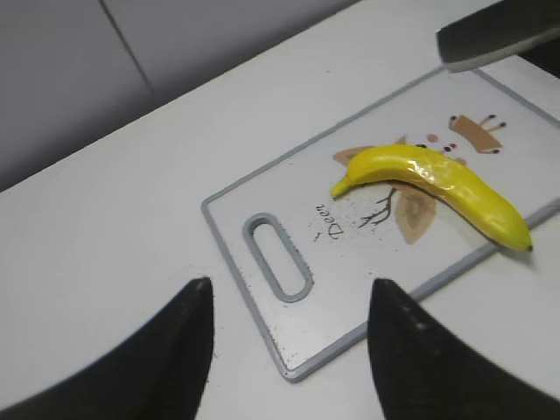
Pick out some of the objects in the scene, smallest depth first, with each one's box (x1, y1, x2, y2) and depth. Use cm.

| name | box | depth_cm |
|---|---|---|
| yellow banana | [331, 144, 533, 251] | 40.5 |
| white cutting board | [203, 71, 560, 381] | 41.5 |

